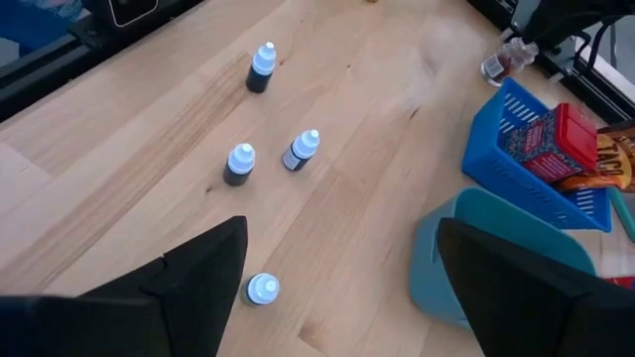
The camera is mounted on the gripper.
Q1. Tell me how far into the scene point (409,188) sits, measured from the camera.
A1. 31.0cm

Q2. Between point (353,20) and point (529,259), which is at greater depth?
A2. point (353,20)

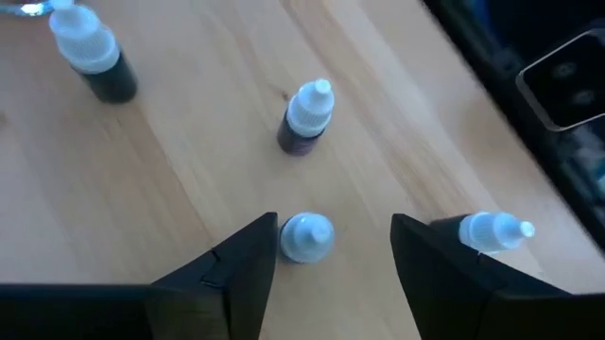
Q3. Tell me how far into the scene point (166,313) sits, measured from the camera.
A3. 3.8cm

Q4. Between point (20,54) and point (383,51), which is at greater depth?
A4. point (383,51)

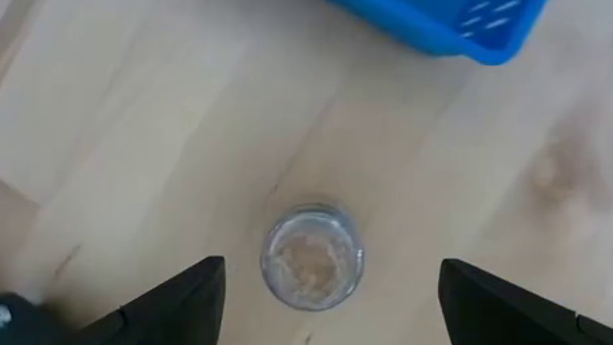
Q5. Tell me how far into the scene point (195,194) sits, measured from the camera.
A5. 21.0cm

Q6. Between point (453,332) and point (460,7), which is at greater depth?
A6. point (460,7)

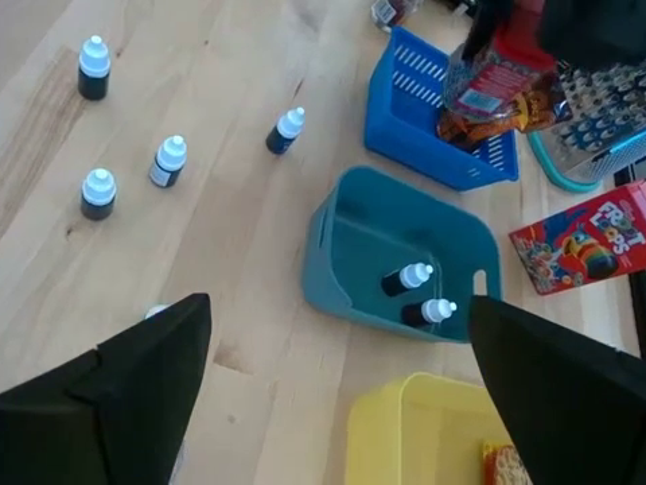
Q7. Tell me how far into the scene point (617,437) sits, measured from the camera.
A7. 6.5cm

Q8. Between point (34,27) and point (464,92), which is at greater depth?
A8. point (464,92)

